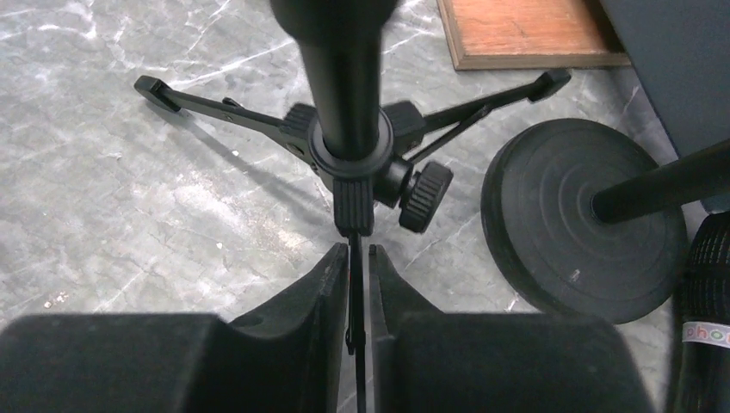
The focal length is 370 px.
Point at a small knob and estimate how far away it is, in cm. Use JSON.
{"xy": [429, 182], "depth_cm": 11.4}
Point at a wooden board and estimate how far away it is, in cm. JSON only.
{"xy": [505, 33], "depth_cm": 21.1}
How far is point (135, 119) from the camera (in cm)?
17.4
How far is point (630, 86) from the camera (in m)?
0.234
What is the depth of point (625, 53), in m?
0.222
